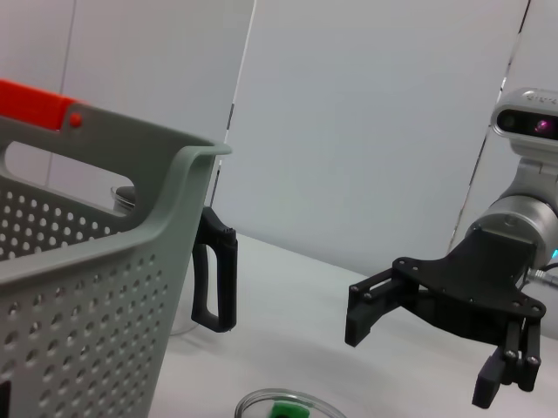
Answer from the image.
**depth of the surface at (228, 234)
A. 17.8 inches
B. 9.0 inches
C. 69.1 inches
D. 35.1 inches**
A.

**What depth does the camera see the surface at (390, 237) at?
A. 5.5 inches
B. 17.9 inches
C. 32.3 inches
D. 9.9 inches**
C.

**what is distance between the surface at (374, 127) and the surface at (44, 219)
A. 192.4 inches
B. 45.3 inches
C. 22.0 inches
D. 93.4 inches**
C.

**distance camera the surface at (225, 84)
A. 70.1 inches
B. 32.5 inches**
B.

